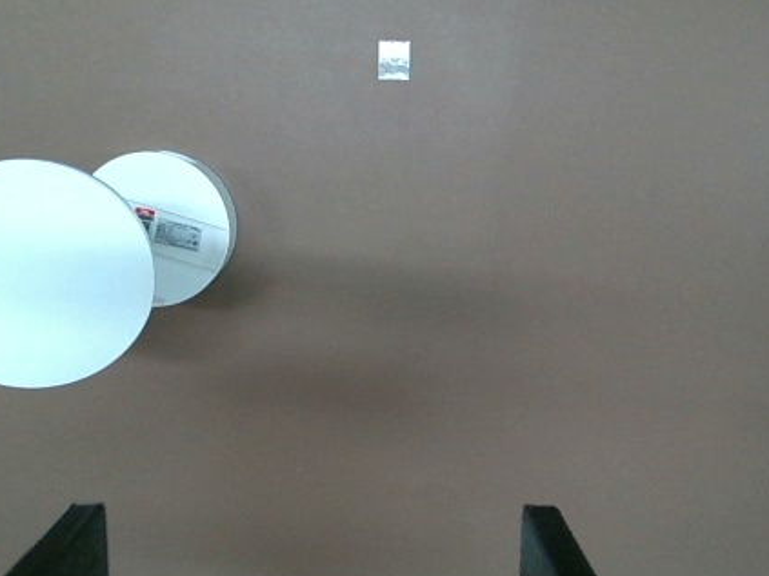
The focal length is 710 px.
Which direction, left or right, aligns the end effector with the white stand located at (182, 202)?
left

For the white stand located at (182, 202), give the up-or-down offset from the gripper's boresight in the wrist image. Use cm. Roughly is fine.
7cm up

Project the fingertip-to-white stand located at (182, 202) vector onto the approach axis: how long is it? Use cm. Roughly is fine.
about 37cm

